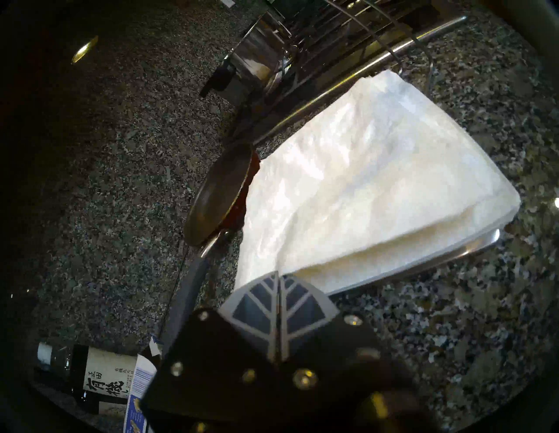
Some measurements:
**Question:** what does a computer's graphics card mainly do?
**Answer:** It renders images and video for the display.

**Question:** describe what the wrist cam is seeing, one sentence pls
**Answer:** The gripper is over a kitchen counter with a folded white cloth or napkin, a small dark pan, a wire rack and a labelled bottle lying on its side.

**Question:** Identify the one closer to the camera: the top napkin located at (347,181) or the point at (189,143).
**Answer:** the top napkin located at (347,181)

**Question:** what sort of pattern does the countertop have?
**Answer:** speckled, granite-like

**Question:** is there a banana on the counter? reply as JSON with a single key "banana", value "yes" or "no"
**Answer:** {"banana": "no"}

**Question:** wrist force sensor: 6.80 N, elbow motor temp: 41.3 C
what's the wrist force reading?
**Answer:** 6.80 N

